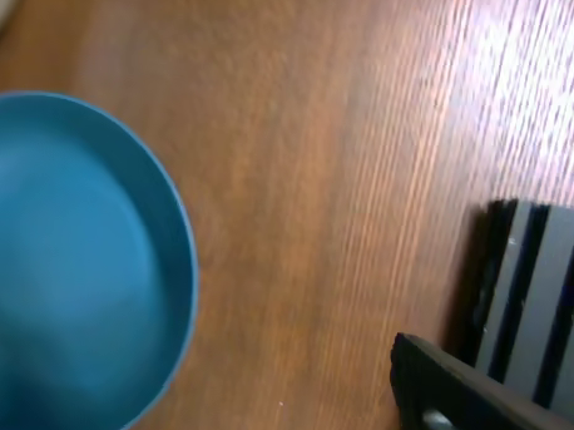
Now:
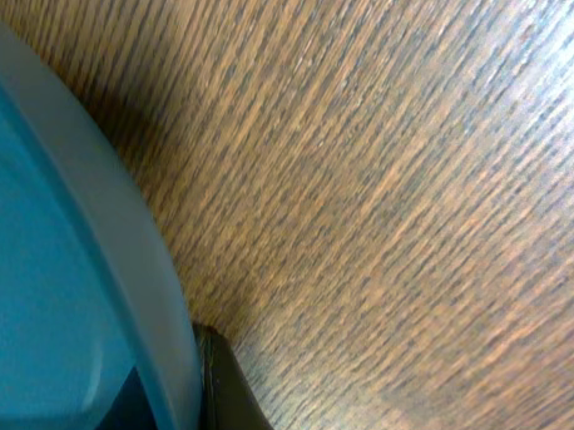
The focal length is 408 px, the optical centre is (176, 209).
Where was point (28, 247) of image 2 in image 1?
[63, 250]
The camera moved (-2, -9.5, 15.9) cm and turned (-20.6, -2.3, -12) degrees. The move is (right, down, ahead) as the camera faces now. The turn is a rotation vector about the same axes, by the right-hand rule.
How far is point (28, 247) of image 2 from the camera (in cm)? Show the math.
In image 1: (63, 250)
Lens distortion: small
With the camera's turn undone = (63, 250) rotated by (20.6, 2.3, 12) degrees = (86, 78)
Shift in y = 78 − 247 = -169 px
Pixels from centre = 78 − 209 = -131 px
Depth = (focal length × move down − pixels from centre × move ahead) / shift = (408 × (-9.5) − (-131) × 15.9) / (-169) = (-3876 − (-2082.9)) / (-169) = -1793.1 / (-169) = 10.6 cm
